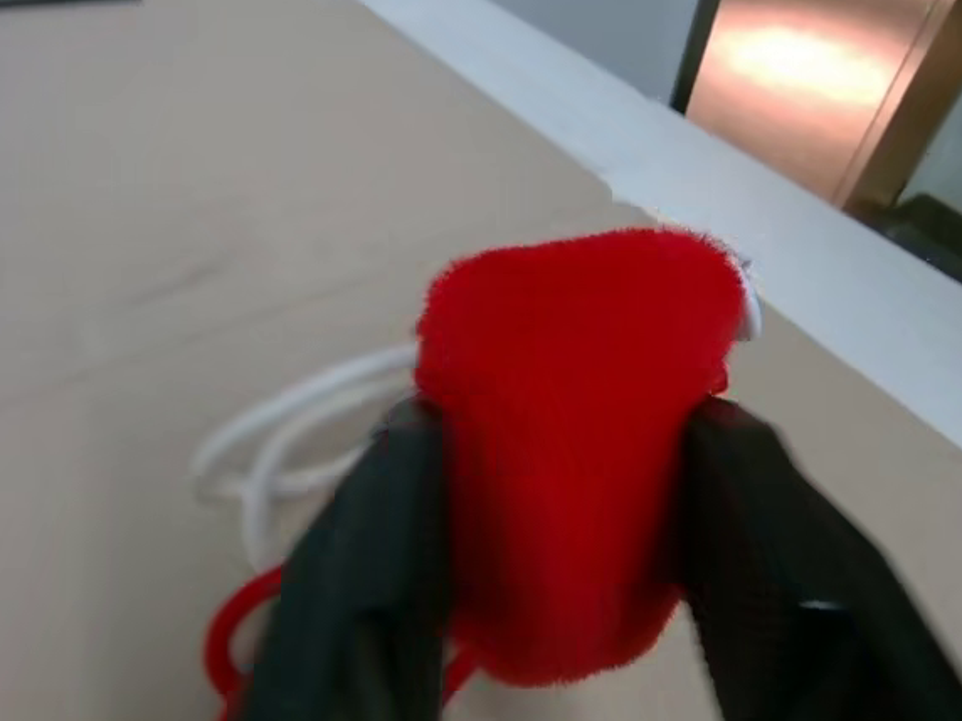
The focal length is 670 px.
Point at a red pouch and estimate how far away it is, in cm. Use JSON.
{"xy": [570, 461], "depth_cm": 7.4}
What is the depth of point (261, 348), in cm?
19.1
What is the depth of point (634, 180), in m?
0.284
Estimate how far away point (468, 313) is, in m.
0.081
